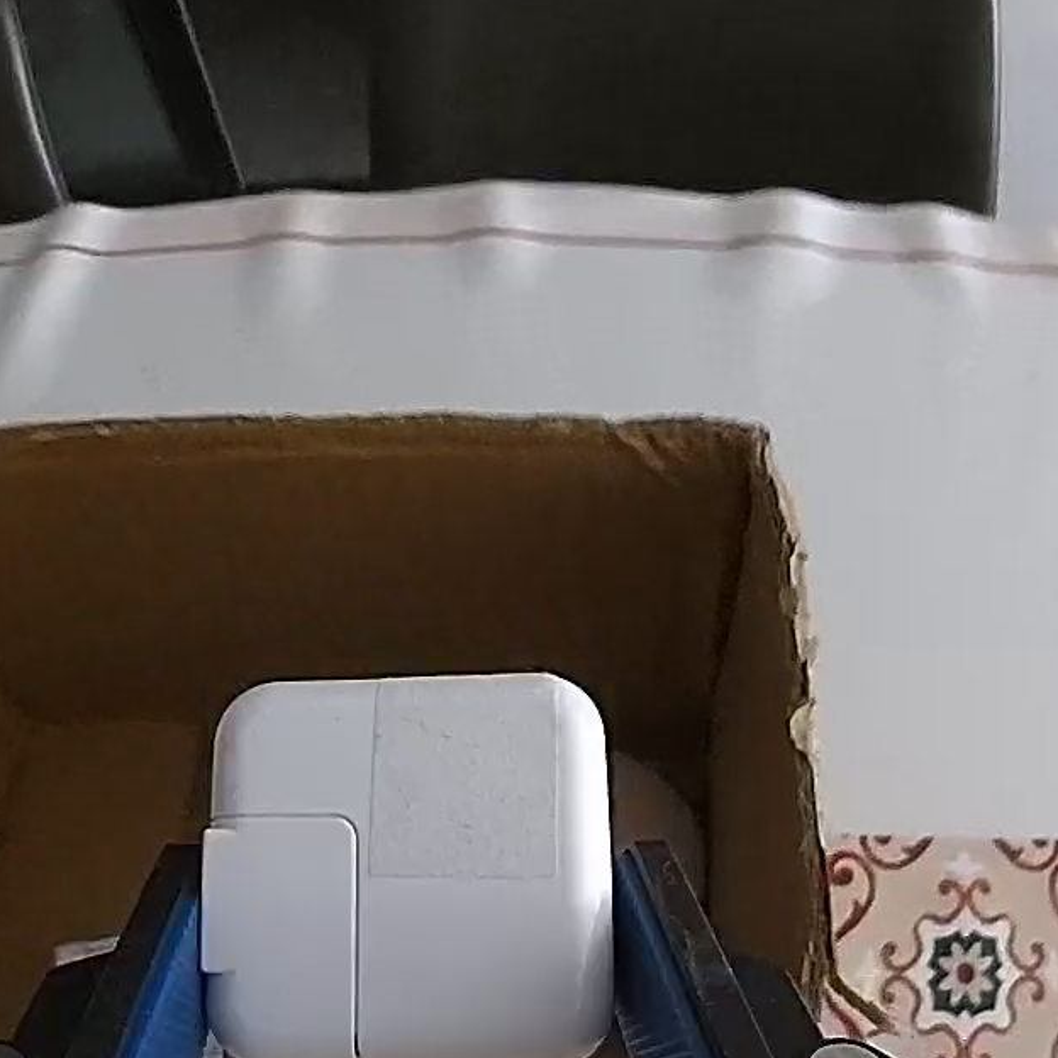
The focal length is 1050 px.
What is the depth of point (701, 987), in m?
0.085
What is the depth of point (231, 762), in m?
0.112
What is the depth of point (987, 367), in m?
0.371
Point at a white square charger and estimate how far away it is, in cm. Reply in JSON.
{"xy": [407, 879], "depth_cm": 10.5}
